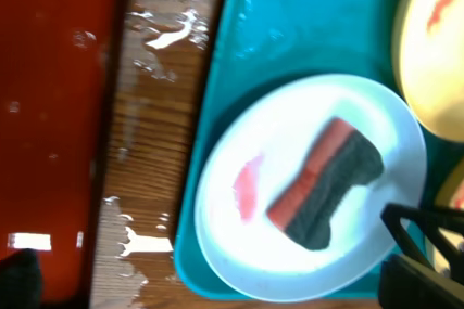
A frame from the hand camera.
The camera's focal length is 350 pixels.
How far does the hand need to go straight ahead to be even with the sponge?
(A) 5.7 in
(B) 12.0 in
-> A
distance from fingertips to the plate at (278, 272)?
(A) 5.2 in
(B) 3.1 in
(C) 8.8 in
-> C
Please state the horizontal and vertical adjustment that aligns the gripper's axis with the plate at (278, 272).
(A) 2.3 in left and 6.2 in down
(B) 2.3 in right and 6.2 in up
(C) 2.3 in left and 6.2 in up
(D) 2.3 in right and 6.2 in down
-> D
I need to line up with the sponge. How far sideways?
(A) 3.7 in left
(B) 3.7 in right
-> B
